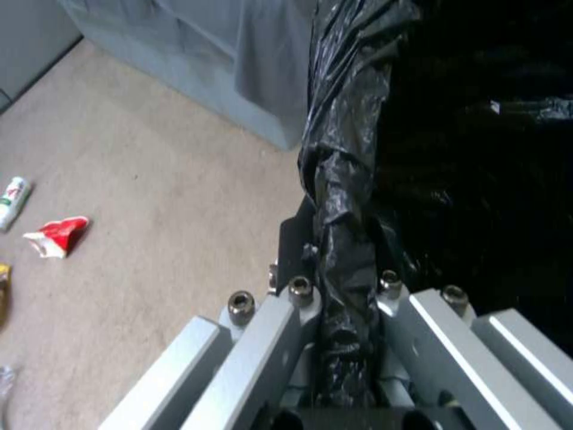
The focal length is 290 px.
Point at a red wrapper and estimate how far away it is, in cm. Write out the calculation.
Pixel: (58, 235)
Edge pixels: (52, 221), (67, 253)
Apparent size = √((67 - 52)² + (253 - 221)²) = 35 px
Physical size ≈ 9.0 cm
Depth = focal length × physical size / apparent size = 290 × 9.0 / 35 = 74.6 cm
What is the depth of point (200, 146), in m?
0.748
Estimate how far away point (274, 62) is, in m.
0.461
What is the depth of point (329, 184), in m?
0.116
